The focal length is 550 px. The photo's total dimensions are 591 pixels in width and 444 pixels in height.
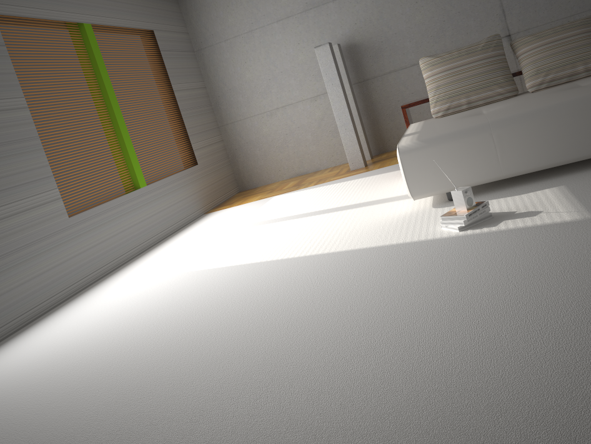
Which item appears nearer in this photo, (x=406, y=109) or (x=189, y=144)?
(x=406, y=109)

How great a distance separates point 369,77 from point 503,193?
14.3ft

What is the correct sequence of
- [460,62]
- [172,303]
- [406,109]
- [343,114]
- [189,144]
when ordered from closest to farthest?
[172,303]
[460,62]
[406,109]
[343,114]
[189,144]

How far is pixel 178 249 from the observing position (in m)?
5.64

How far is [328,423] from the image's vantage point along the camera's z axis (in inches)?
73.6

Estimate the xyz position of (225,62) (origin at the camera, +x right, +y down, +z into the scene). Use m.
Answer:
(-1.08, -2.46, 8.35)

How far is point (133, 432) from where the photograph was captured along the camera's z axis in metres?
2.23

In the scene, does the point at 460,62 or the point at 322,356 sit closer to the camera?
the point at 322,356

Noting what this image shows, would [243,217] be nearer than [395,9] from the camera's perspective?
Yes

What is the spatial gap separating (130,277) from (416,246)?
9.29 feet

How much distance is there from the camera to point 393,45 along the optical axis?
7632mm

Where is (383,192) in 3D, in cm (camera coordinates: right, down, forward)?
(84, -28, 525)

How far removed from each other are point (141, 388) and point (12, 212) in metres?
2.68

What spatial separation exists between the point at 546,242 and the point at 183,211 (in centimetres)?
512

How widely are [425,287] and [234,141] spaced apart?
6.36m

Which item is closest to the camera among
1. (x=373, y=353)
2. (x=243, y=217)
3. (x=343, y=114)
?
(x=373, y=353)

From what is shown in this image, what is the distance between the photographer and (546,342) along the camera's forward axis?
1921 millimetres

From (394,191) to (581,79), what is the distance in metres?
1.86

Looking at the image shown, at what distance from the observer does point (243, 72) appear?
832cm

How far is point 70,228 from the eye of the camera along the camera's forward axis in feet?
17.0

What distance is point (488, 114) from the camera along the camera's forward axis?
4.24m

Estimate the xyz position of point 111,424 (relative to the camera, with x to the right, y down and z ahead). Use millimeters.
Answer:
(-758, 830, 2350)

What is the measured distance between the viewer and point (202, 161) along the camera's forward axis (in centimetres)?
789
